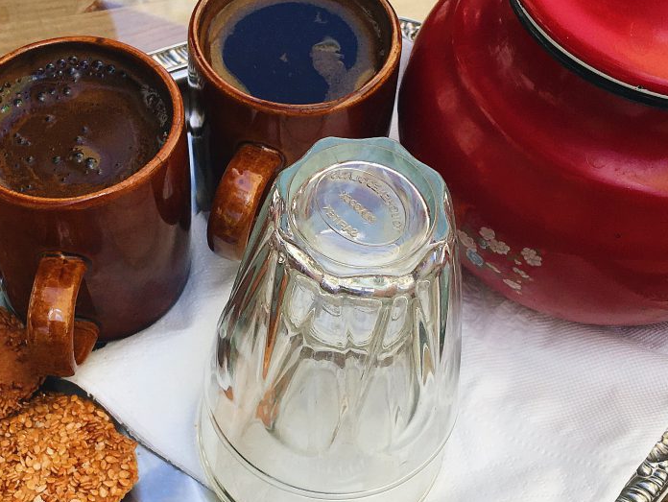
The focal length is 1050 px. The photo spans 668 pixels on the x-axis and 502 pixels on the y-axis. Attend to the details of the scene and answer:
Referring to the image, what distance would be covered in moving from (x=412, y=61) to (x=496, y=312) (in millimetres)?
116

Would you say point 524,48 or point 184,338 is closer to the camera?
point 524,48

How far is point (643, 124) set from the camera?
364 millimetres

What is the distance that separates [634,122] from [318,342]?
13cm

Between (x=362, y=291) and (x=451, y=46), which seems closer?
(x=362, y=291)

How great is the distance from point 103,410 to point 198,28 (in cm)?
16

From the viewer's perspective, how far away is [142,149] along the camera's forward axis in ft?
1.31

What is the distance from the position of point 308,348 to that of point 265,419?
0.11 ft

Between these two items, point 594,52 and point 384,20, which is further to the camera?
point 384,20

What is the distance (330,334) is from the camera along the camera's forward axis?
0.37m

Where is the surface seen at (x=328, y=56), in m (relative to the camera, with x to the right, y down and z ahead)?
(0.00, -0.08, 0.43)

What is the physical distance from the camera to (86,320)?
43 centimetres

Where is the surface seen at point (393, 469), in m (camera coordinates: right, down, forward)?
(0.02, 0.08, 0.39)

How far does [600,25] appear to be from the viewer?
345mm

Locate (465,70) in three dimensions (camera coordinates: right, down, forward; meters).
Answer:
(0.05, -0.07, 0.40)

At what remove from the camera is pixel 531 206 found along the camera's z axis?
1.28 feet

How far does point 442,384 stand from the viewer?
39 cm

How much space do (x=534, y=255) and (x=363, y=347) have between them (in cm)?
8

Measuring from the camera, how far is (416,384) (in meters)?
0.38

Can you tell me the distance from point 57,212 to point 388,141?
0.39 ft

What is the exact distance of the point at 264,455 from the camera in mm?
392
